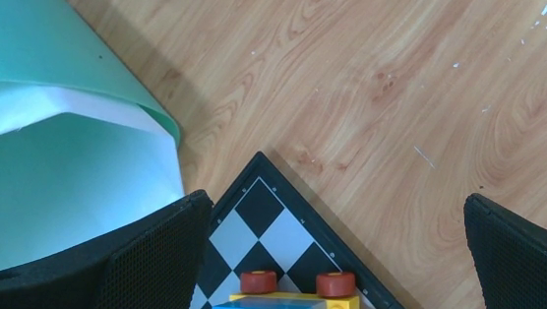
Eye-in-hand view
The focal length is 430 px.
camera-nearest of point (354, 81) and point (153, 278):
Point (153, 278)
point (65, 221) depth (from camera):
472 millimeters
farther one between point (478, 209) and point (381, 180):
Point (381, 180)
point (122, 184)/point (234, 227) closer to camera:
Point (234, 227)
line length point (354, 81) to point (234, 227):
156 millimeters
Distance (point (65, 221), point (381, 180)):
335 millimeters
